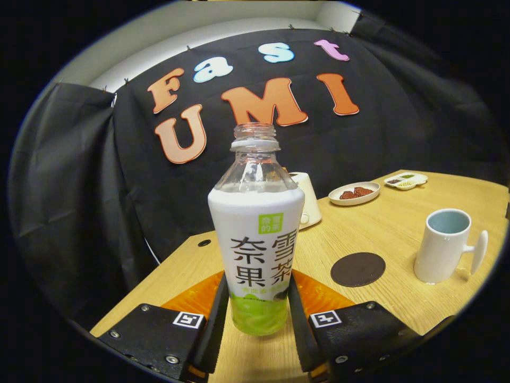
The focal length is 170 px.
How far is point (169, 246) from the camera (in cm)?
76.1
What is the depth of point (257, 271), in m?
0.095
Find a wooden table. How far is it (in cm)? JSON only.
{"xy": [392, 223], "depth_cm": 30.3}
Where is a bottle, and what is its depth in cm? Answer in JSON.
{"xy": [257, 240], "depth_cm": 8.7}
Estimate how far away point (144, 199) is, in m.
0.720
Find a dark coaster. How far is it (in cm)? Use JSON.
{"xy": [358, 268], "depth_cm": 21.7}
